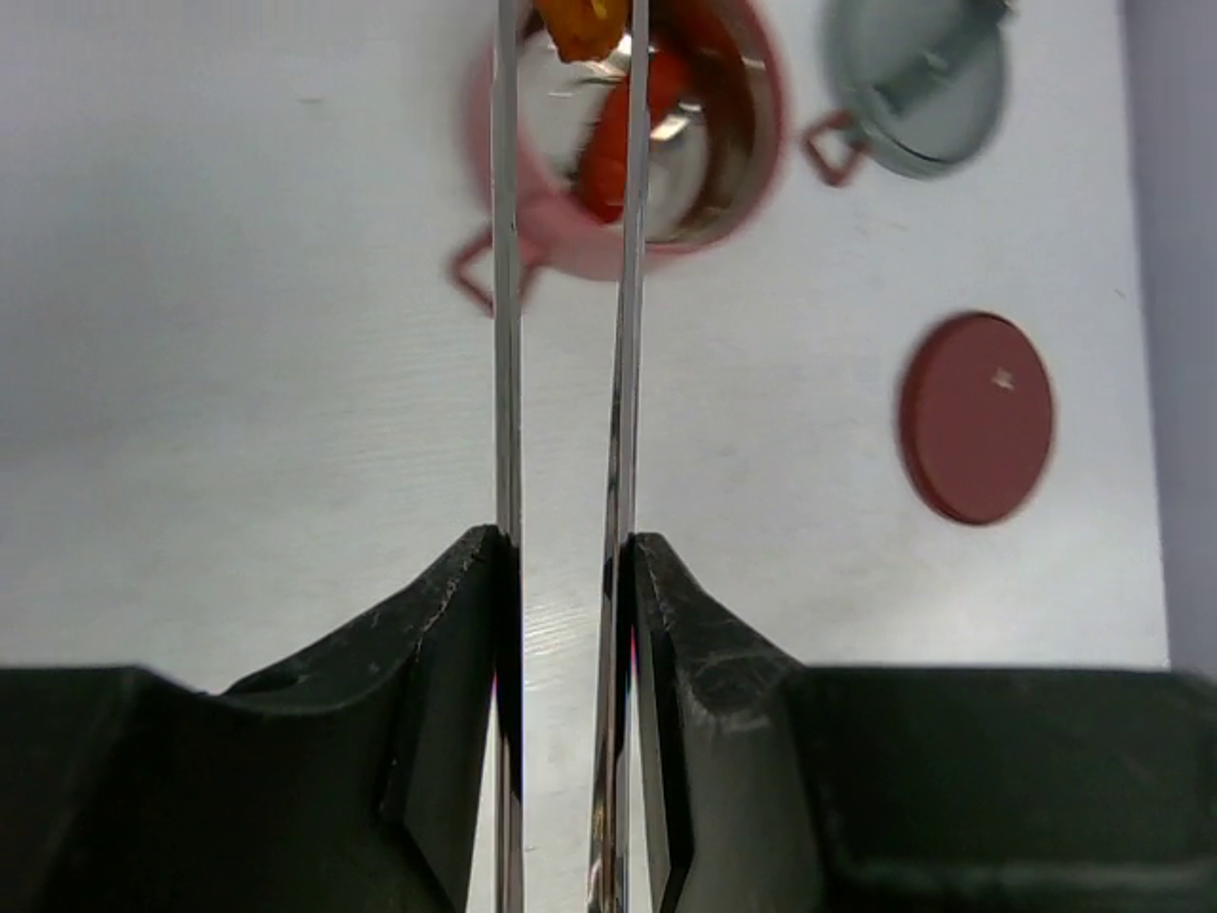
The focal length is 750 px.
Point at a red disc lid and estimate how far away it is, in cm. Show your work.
Location: (978, 409)
Edges: (976, 312), (976, 524)
Apparent size = 524 - 312 = 212 px
Actual size ~ 13.9 cm
Distance from the camera = focal length * actual size / apparent size = 750 * 13.9 / 212 = 49.2 cm
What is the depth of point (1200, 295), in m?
0.580
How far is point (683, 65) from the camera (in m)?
0.373
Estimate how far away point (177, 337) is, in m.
0.315
